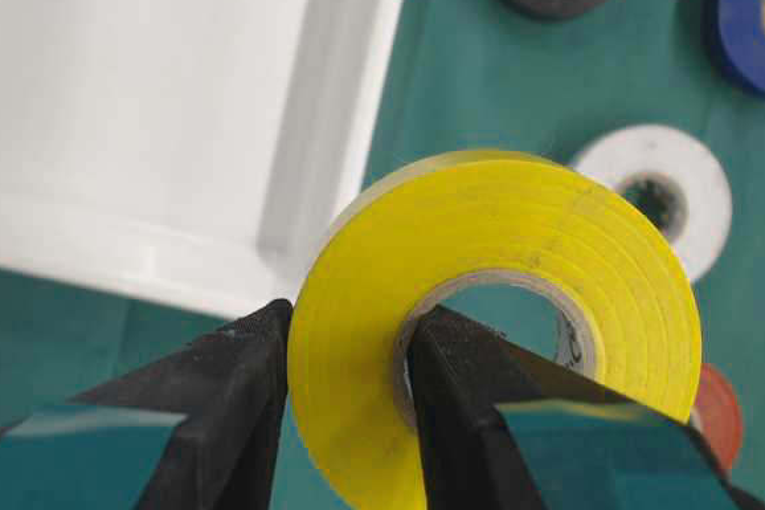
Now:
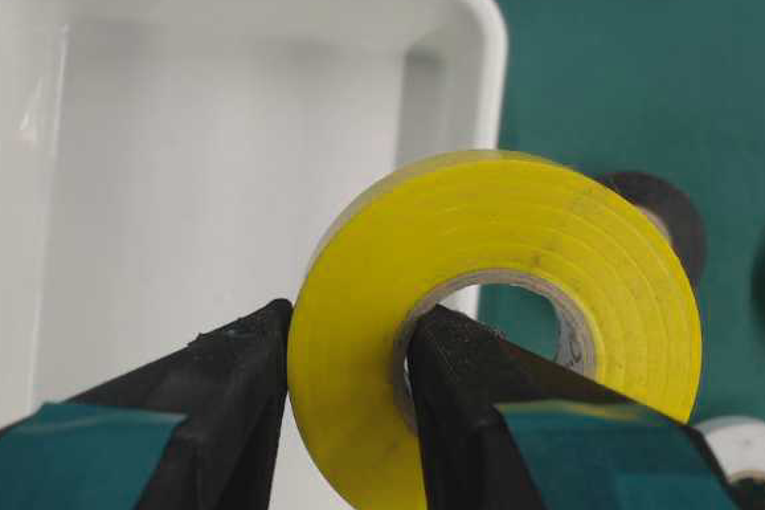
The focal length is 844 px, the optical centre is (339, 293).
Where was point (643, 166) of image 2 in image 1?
out of view
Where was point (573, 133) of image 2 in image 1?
out of view
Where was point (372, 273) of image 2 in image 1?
moved
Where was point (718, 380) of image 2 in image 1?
[636, 92]
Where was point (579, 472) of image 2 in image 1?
on the gripper
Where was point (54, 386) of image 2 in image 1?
out of view
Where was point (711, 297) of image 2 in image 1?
[641, 7]
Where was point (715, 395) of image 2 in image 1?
[631, 106]
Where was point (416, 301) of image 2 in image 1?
moved
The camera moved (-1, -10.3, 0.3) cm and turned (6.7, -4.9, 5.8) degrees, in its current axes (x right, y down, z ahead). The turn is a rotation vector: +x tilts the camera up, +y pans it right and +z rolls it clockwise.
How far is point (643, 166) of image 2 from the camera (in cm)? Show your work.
In image 1: out of view, so can't triangulate
Depth by eye ≈ 38.4 cm
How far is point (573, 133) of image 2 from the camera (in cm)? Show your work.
In image 1: out of view, so can't triangulate
Depth by eye ≈ 38.5 cm
